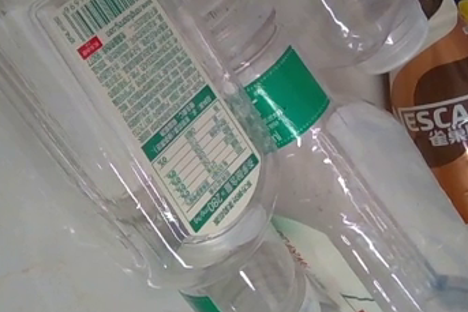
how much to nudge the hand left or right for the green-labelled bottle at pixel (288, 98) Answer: 2.0 cm right
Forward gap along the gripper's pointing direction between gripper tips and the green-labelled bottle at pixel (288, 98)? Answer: roughly 9.7 cm
